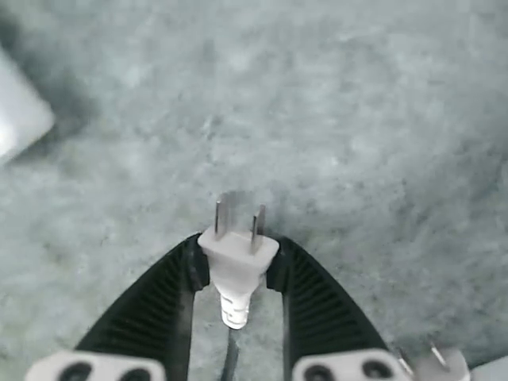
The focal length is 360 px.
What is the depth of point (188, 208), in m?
0.116
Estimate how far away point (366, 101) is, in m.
0.098
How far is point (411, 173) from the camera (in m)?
0.107
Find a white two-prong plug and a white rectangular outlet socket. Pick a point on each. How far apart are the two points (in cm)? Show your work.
White two-prong plug: pixel (240, 255), depth ≈ 11.2 cm
White rectangular outlet socket: pixel (27, 118), depth ≈ 9.7 cm
Offset in the image plane ≈ 7.0 cm
Depth offset = 11.2 - 9.7 = 1.5 cm
Straight-line distance = sqrt(offset in the image plane^2 + depth offset^2) = sqrt(7.0^2 + 1.5^2) = 7.2 cm
